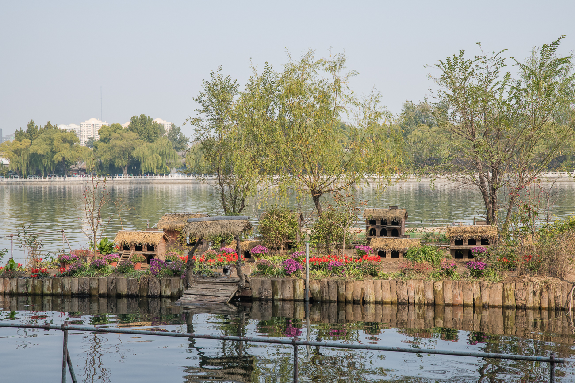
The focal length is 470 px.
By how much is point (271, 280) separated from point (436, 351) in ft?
33.1

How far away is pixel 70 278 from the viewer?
1664cm

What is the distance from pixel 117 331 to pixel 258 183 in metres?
15.6

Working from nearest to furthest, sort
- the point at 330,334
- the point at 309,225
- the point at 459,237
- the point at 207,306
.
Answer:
1. the point at 330,334
2. the point at 207,306
3. the point at 459,237
4. the point at 309,225

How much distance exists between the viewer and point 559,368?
32.2 feet

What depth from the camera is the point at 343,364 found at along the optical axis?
10.4 meters

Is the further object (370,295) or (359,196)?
(359,196)

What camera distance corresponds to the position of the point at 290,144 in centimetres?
2180

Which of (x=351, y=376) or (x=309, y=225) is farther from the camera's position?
(x=309, y=225)

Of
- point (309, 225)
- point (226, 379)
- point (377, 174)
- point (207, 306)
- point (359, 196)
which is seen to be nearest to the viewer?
point (226, 379)

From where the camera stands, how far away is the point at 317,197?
73.0 ft

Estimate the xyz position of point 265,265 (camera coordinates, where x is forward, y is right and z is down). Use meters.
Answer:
(16.66, -0.80, 2.66)

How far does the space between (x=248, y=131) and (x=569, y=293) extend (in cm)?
1451

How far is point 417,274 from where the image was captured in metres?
16.1

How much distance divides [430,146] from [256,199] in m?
14.1

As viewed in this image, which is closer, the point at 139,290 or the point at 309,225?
the point at 139,290

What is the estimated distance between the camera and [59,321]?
46.1 feet

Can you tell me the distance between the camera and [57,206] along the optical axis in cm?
5719

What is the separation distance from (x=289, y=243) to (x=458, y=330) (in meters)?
9.51

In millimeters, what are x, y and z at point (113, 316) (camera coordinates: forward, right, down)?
(14531, -5417, 3892)

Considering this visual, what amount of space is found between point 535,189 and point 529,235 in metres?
39.6

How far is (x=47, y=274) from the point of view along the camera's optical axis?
55.7 feet

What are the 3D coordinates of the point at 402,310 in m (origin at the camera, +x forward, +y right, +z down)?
(14.70, 3.64, 3.75)
